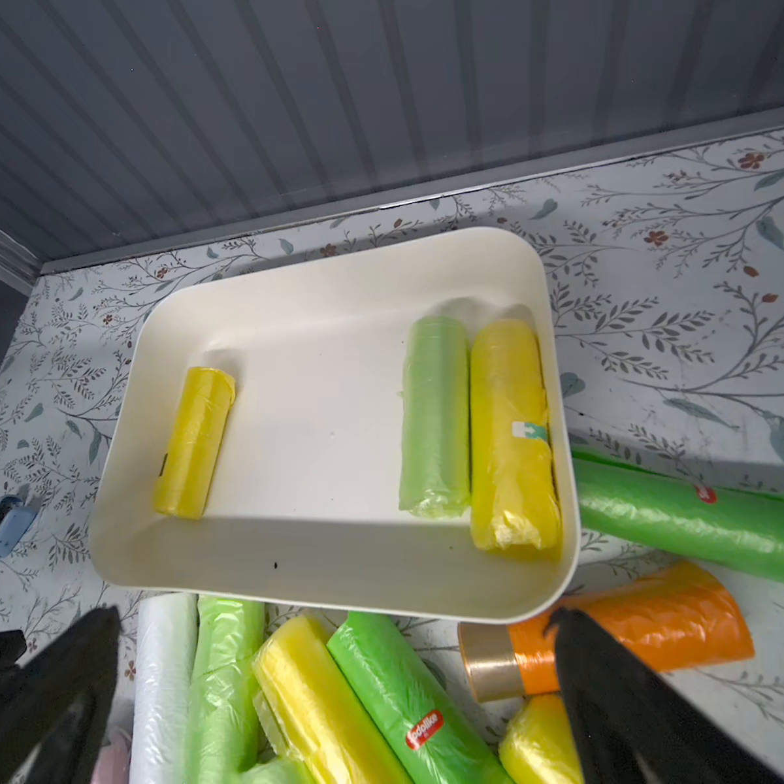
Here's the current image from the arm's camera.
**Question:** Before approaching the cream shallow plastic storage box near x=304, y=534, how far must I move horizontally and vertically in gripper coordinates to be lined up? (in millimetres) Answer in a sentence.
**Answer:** To line the gripper up with the cream shallow plastic storage box near x=304, y=534 in its own frame, it should move 32 mm left and 183 mm down.

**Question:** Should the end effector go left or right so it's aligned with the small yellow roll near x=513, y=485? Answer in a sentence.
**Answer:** It's right for the small yellow roll near x=513, y=485.

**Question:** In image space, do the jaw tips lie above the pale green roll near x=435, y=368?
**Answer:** No.

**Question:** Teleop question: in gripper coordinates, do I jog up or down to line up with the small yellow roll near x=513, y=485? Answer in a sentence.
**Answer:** In the end effector's frame, pointing straight at the small yellow roll near x=513, y=485 requires the gripper to move down.

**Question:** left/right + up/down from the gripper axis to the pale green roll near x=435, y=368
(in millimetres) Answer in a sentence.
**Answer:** To center the pale green roll near x=435, y=368 on the tool axis, the gripper moves 71 mm right and 52 mm down.

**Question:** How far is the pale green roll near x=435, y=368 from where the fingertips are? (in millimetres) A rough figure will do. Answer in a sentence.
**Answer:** It measures 260 mm.

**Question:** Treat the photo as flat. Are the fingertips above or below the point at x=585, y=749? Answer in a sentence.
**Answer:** In the photo, the fingertips are above the point at x=585, y=749.

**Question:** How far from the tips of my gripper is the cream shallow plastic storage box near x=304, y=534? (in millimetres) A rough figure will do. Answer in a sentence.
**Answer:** The fingertips are 285 mm from the cream shallow plastic storage box.

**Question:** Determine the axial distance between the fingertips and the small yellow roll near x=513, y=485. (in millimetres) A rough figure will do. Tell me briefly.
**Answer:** Estimated 165 mm.

